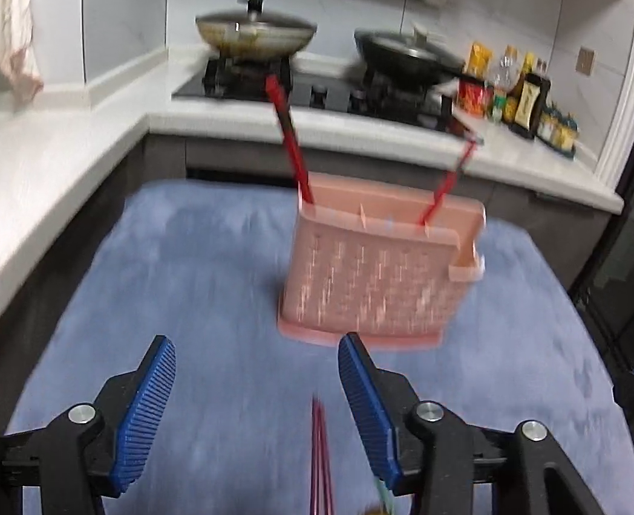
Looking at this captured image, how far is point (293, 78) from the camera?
1014mm

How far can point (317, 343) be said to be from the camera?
14.71 inches

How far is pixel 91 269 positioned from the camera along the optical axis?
385mm

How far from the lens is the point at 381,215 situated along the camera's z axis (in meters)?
0.35

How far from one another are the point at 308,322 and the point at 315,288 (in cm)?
4.7

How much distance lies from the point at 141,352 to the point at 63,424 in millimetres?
285

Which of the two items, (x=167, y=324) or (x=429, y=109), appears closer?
(x=167, y=324)

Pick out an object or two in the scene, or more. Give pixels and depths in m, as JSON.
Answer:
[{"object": "blue mat", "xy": [169, 286], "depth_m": 0.390}, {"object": "pink utensil basket", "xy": [381, 274], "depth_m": 0.321}]

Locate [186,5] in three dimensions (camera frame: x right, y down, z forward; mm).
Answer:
(-403, -843, 975)

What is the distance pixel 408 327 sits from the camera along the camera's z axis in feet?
1.22

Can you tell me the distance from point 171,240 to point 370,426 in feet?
1.38

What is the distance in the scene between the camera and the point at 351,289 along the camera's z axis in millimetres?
333

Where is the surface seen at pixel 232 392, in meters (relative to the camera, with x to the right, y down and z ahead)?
(-0.072, 0.122, 0.312)

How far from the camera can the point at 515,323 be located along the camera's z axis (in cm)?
44.9

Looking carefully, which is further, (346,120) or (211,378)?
(346,120)

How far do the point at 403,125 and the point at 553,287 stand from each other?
1.632 ft

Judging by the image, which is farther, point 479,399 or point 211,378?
point 479,399

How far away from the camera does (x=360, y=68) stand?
1.15 m
